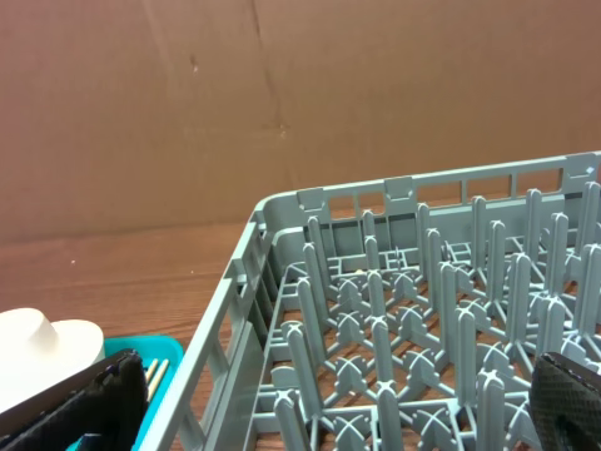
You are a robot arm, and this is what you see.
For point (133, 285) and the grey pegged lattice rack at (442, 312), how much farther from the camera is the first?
approximately 244 millimetres
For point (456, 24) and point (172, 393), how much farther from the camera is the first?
approximately 275 millimetres
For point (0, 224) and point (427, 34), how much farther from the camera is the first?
approximately 246 millimetres
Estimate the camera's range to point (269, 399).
approximately 310 millimetres
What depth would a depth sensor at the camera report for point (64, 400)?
approximately 73 millimetres
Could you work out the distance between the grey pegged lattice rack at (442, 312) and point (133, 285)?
approximately 407 millimetres
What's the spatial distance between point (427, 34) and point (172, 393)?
approximately 493 millimetres
